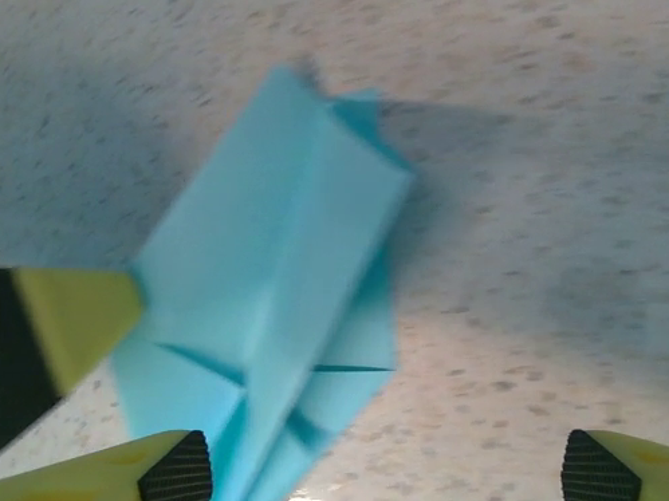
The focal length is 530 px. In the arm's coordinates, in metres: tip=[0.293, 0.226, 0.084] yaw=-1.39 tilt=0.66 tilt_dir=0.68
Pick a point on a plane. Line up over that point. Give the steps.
Plane: pixel (271, 324)
Spot straight below the gripper: (469, 396)
Error right in the image: about -0.064 m
Error up in the image: about 0.023 m
Image right, in the arm's axes = (cos(yaw), sin(yaw)) = (cos(-1.39), sin(-1.39)) = (0.180, -0.984)
Image up, in the arm's axes = (-sin(yaw), cos(yaw)) = (0.984, 0.180)
Move = error right * image right + error up * image up = -0.064 * (0.180, -0.984) + 0.023 * (0.984, 0.180) = (0.011, 0.067) m
Target = tip + move = (0.293, 0.226) + (0.011, 0.067) = (0.304, 0.293) m
Length of the move = sqrt(0.011^2 + 0.067^2) = 0.068 m
Already lined up (within 0.02 m)? 0.068 >= 0.02, so no
